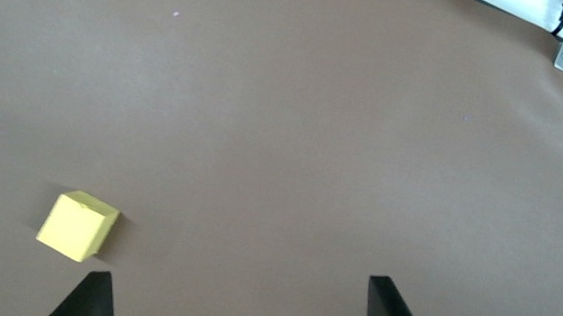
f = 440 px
The side-to-side move that centers the gripper on the yellow cube is 221 mm to the left.
